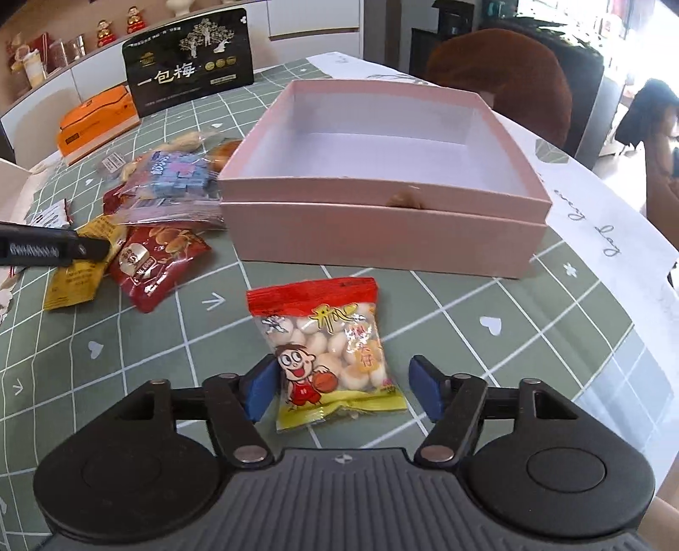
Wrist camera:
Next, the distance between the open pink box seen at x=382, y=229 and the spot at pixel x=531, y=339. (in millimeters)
118 mm
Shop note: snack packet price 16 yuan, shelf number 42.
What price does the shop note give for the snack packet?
16 yuan
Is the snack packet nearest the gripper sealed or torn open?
The snack packet looks sealed.
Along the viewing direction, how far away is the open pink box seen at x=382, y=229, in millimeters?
180 mm
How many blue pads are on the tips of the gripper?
Two
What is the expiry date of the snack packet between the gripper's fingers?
Can't tell from the photo
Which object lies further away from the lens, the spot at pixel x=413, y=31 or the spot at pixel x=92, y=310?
The spot at pixel x=413, y=31
